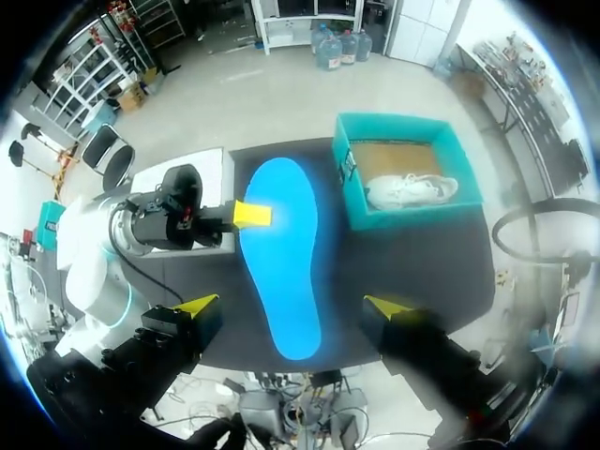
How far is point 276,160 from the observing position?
244mm

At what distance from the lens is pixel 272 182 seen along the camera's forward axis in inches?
9.19

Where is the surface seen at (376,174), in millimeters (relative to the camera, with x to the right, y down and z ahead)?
(254, -163, 557)

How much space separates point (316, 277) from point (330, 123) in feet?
4.783

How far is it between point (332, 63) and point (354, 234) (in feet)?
6.825

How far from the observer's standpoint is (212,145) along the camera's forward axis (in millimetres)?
1534

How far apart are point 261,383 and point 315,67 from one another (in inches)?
116.10

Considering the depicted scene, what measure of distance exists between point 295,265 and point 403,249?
0.439 m

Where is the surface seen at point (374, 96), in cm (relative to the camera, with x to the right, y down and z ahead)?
(82.1, -134.1, 156.8)

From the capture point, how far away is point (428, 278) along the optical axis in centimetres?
48.3

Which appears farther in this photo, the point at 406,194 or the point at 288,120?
the point at 288,120

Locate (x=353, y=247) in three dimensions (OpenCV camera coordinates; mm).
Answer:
(164, 53, 522)

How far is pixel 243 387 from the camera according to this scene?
1.061 metres

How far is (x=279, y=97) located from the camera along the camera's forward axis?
5.296ft

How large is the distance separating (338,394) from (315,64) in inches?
120.28

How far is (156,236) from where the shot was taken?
19.2 centimetres

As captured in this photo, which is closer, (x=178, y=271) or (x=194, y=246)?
(x=194, y=246)

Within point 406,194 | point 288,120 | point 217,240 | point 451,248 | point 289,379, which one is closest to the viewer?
point 217,240

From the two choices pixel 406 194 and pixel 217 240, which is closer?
pixel 217 240

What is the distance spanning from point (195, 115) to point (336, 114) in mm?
1429

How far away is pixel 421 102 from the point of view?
153.7 cm

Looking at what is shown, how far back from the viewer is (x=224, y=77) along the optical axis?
178.4 cm

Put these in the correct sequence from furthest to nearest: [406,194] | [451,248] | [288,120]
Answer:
1. [288,120]
2. [451,248]
3. [406,194]
